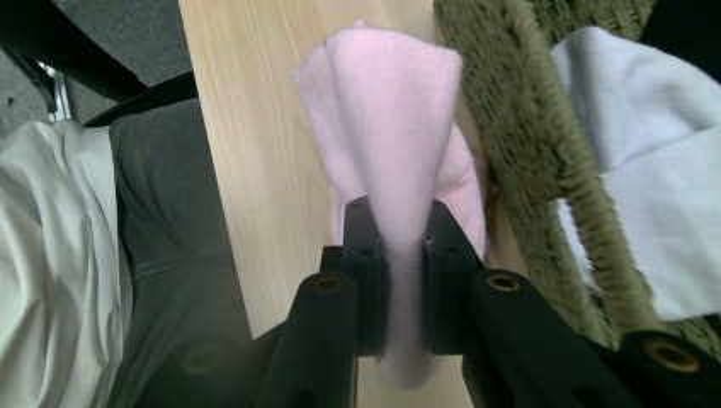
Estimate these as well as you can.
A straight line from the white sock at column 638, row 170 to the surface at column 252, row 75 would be 248 mm long.
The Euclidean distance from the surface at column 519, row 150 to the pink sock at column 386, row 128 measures 97 mm.
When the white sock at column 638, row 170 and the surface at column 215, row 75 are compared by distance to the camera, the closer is the white sock at column 638, row 170.
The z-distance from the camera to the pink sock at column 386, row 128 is 83 mm.
